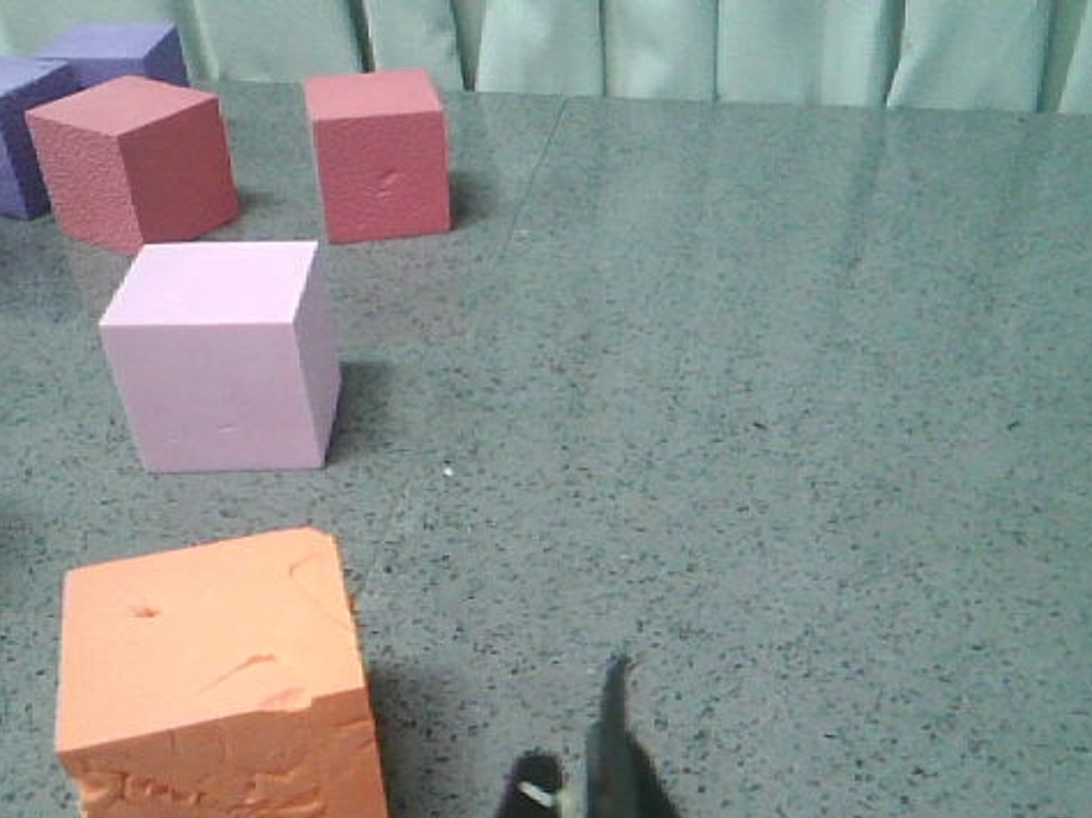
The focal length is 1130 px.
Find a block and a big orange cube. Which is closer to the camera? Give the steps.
Block: pixel (213, 328), depth ≈ 36.9 cm
Big orange cube: pixel (217, 750), depth ≈ 24.3 cm
Compare the depths: 24.3 < 36.9
Closer to the camera: big orange cube
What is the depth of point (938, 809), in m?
0.29
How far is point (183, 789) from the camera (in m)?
0.25
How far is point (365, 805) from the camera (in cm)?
26.8
